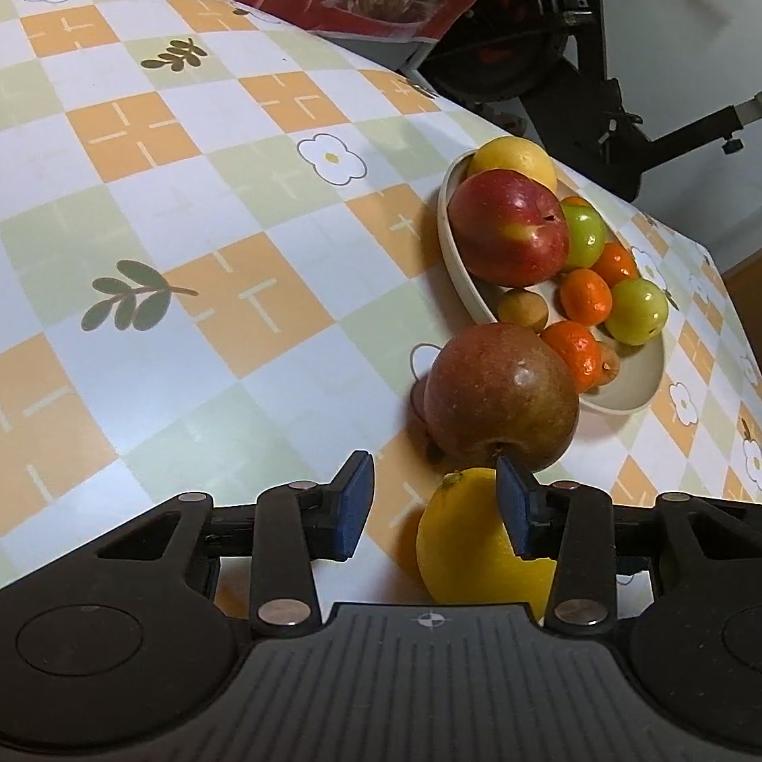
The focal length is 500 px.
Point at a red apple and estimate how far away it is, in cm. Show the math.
Location: (511, 237)
Endpoints: (492, 170), (526, 286)
Size in pixels = sqrt((526 - 492)^2 + (286 - 170)^2) = 121 px
True size: about 6.2 cm
Depth = focal length * true size / size in pixels = 500 * 6.2 / 121 = 25.6 cm
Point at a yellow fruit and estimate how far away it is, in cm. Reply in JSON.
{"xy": [508, 152], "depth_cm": 28.1}
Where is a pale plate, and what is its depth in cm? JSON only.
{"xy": [631, 389], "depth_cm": 30.5}
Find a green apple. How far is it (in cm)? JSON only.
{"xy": [639, 304], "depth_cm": 31.1}
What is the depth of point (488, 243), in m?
0.24
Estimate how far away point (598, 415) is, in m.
0.29
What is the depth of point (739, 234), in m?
1.23
